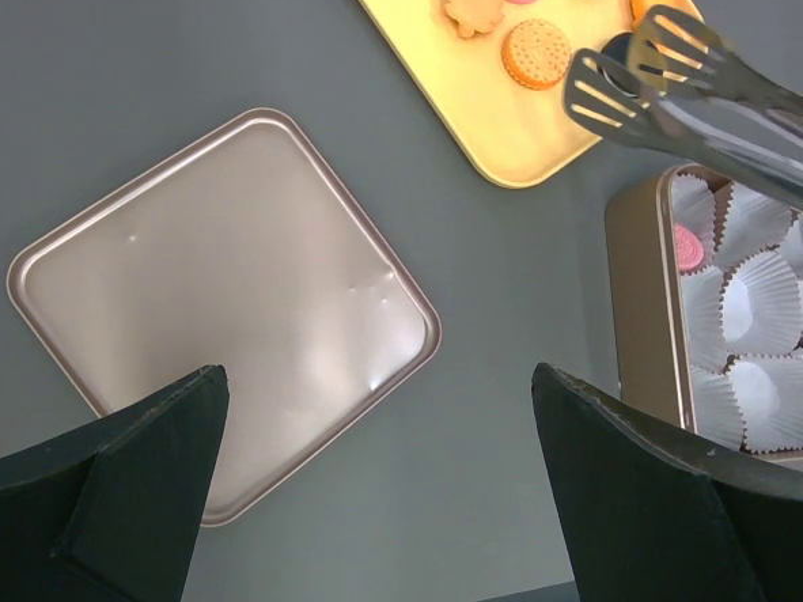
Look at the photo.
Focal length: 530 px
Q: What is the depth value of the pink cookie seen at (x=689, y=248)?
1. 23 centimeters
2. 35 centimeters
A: 2
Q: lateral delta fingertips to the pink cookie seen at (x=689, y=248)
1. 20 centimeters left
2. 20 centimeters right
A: 2
